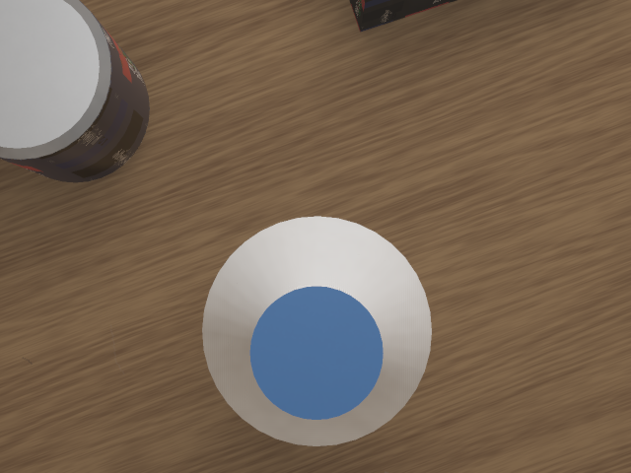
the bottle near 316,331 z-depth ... 24.4 centimetres
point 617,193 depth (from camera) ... 54.7 centimetres
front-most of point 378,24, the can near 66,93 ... The can near 66,93
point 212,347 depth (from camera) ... 35.0 centimetres
